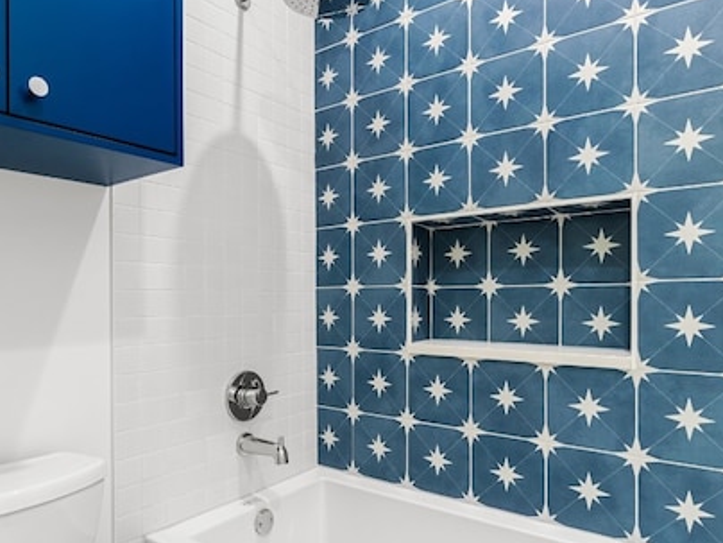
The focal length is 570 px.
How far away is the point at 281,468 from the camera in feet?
6.29

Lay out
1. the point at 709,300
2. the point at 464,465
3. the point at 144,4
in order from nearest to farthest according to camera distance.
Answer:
the point at 144,4, the point at 709,300, the point at 464,465

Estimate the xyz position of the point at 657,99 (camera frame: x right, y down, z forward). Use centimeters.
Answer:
(72, -42, 147)

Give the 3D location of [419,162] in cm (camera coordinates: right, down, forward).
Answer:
(18, -34, 185)

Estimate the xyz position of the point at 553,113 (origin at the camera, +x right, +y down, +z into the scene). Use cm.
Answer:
(52, -43, 162)

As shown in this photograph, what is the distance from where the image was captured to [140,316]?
1499 mm

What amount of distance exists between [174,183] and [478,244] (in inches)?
37.5

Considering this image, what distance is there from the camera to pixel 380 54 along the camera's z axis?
196cm

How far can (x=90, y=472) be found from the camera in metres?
1.16

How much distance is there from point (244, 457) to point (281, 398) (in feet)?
0.79

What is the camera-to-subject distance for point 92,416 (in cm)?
138

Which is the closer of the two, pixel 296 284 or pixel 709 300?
pixel 709 300

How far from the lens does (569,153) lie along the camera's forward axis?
1.59 m

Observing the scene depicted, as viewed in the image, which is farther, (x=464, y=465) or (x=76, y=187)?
(x=464, y=465)

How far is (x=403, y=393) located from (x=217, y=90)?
112 cm

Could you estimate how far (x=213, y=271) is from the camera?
1708 millimetres

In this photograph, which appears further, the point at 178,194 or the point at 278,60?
the point at 278,60

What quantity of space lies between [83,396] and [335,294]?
93 centimetres

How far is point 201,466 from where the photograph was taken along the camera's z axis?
1641mm

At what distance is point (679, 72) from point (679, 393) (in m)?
0.78

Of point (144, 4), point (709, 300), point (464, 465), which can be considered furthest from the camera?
point (464, 465)

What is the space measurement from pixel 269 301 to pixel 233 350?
0.71ft

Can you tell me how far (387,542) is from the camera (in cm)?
179
